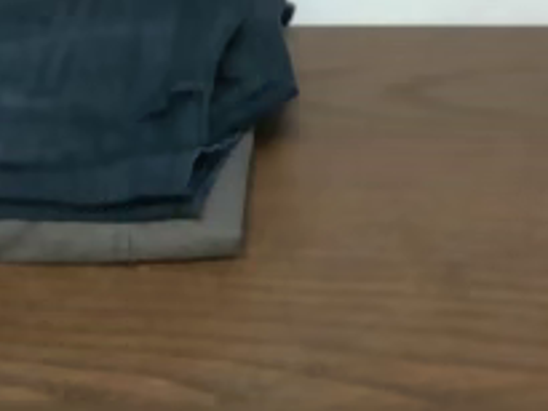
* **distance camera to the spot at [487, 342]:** 13.6 inches
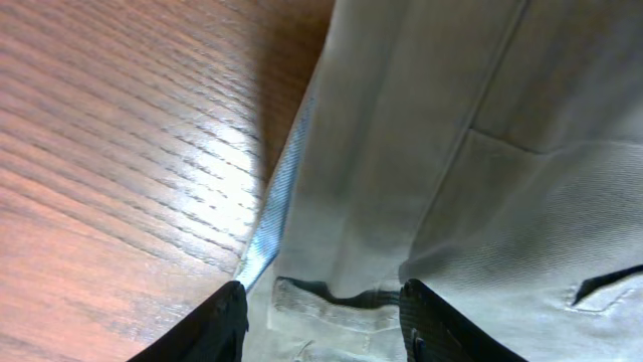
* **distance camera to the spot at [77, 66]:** 3.9 inches
